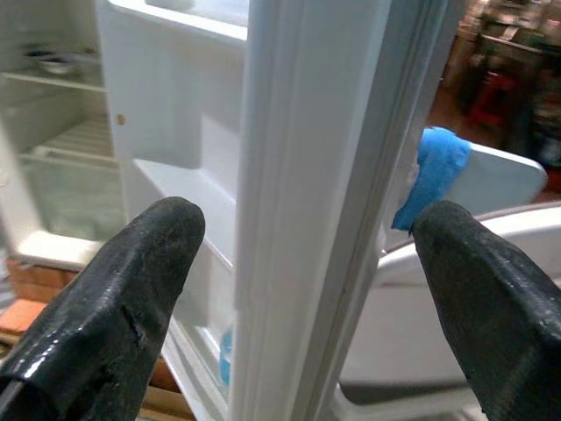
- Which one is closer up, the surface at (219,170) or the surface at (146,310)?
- The surface at (146,310).
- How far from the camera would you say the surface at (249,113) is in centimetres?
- 20.7 centimeters.
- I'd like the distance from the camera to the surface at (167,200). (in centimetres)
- 9.6 centimeters.
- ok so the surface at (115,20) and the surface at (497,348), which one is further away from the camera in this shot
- The surface at (115,20).
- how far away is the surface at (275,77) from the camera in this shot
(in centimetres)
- 19.5 centimeters.
